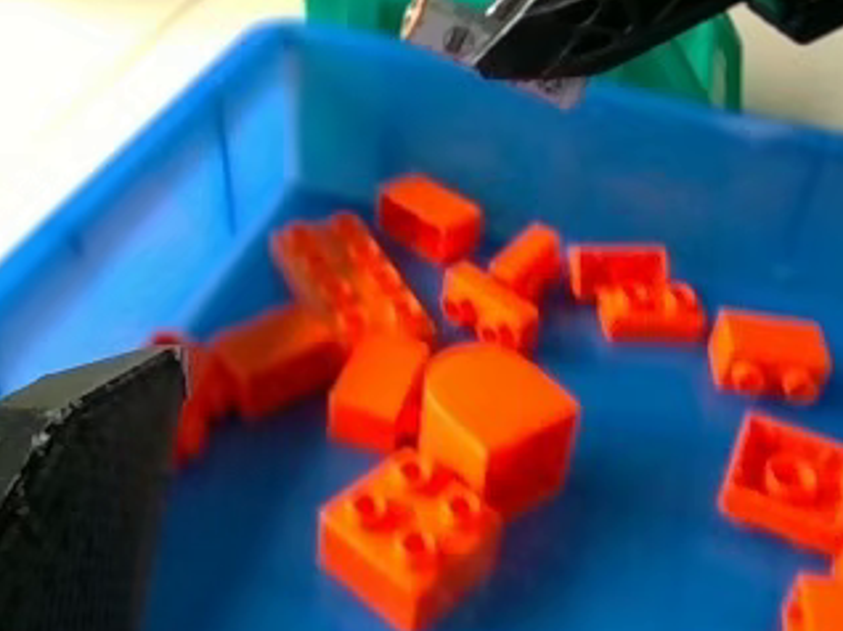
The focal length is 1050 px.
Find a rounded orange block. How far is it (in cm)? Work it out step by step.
Position in the image: (497, 425)
Endpoints: (427, 371), (565, 474)
Span in the image = sqrt((565 - 427)^2 + (474 - 371)^2) = 172 px
Real span: about 4.3 cm
Depth = focal length * real span / span in the image = 1050 * 4.3 / 172 = 26.2 cm
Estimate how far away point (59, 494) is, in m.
0.07
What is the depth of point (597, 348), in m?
0.31
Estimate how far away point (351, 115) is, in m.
0.35
